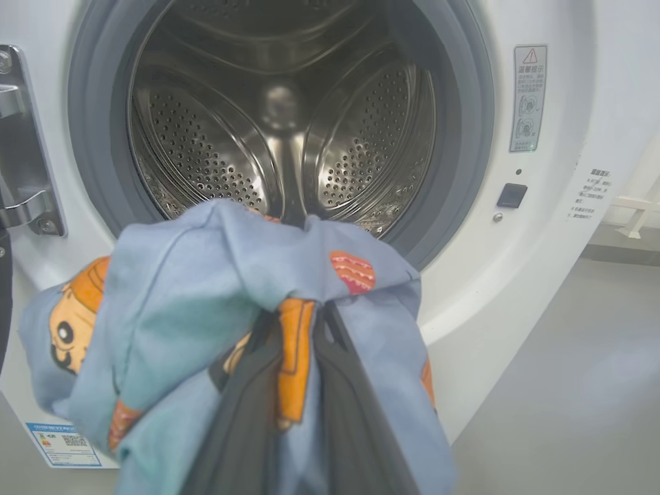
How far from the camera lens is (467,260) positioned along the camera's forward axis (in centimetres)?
35.4

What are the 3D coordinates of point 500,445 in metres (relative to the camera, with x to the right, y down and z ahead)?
(0.301, 0.352, 0.615)

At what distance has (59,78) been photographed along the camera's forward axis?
0.699ft

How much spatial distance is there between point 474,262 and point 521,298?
0.07 metres

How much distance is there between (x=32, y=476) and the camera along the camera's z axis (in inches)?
16.51

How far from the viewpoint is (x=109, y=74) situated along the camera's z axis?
0.711 feet

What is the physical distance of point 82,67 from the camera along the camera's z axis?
8.30 inches

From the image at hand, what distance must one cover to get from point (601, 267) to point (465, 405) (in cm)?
119.5

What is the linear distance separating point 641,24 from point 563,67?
0.178ft

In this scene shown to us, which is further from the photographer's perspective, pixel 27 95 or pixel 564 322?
pixel 564 322

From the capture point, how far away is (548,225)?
12.68 inches

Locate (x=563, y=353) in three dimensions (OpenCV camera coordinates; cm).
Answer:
(57.5, 26.2, 86.2)

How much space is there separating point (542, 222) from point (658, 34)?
16.2 centimetres

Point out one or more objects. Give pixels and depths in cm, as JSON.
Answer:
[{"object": "small blue label sticker", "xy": [62, 443], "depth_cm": 38.9}, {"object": "steel hinge", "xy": [13, 138], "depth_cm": 22.1}]

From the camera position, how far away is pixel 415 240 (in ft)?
1.11

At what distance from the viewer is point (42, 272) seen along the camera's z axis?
27.8cm

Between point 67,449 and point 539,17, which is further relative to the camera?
point 67,449

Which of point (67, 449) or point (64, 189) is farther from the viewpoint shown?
point (67, 449)
